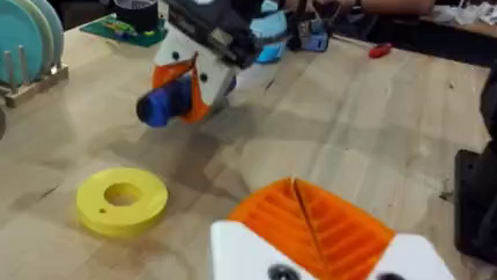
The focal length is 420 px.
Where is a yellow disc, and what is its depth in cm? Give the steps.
Location: (123, 193)
Edges: (76, 202), (165, 202)
Span in the image = 165 - 76 = 89 px
Real span: about 8.5 cm
Distance from the camera = focal length * real span / span in the image = 420 * 8.5 / 89 = 40.1 cm
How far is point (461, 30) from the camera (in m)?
1.409
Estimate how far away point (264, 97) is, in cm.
64.7
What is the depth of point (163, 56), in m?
0.492
